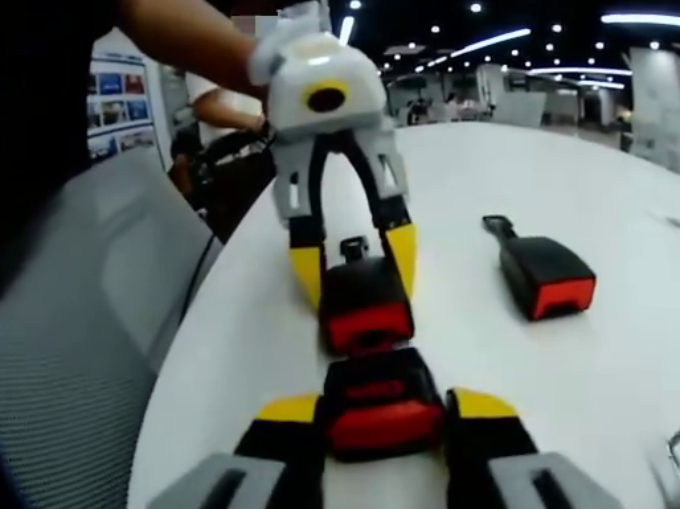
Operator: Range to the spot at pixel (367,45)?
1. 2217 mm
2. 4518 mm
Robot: 2.
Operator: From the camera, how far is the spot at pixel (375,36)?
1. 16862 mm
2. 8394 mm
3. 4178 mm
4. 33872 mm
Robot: 3.
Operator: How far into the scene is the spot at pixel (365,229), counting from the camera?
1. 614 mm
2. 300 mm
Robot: 2.
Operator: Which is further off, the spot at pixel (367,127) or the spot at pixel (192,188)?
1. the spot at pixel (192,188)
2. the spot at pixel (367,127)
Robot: 1.
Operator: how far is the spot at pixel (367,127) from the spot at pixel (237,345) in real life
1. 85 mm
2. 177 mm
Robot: 2.
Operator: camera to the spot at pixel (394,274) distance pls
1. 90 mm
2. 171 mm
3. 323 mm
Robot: 2.
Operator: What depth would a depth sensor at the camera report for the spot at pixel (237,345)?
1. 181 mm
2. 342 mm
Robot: 1.
